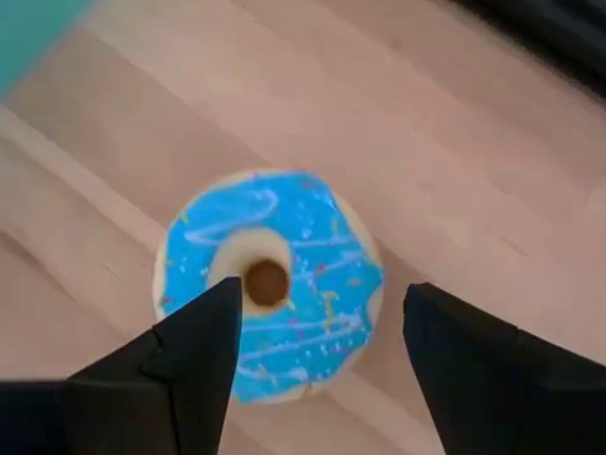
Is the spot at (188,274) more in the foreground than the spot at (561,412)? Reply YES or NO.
NO.

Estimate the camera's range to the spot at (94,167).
About 169 millimeters.

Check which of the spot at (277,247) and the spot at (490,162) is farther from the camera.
The spot at (490,162).

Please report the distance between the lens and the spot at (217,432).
About 84 millimeters.

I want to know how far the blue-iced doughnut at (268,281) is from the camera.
About 147 millimeters.

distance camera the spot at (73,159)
About 169 millimeters.

